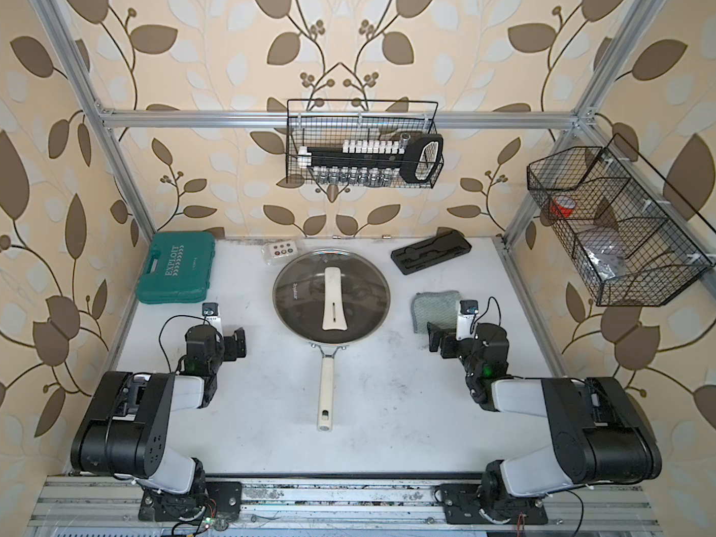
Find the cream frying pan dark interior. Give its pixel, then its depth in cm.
(328, 342), 88.0 cm
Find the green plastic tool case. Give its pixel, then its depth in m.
(180, 265), 1.092 m
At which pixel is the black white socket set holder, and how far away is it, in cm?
(355, 163), 86.9 cm
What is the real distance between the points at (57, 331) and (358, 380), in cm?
69.2
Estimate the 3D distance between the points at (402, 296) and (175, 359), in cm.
66.0
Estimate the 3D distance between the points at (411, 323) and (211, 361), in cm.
55.5
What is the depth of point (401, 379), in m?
0.92
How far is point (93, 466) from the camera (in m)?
0.44
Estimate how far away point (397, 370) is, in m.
0.95
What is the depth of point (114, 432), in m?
0.46
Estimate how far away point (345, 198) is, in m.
1.14
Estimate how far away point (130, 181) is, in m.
1.08
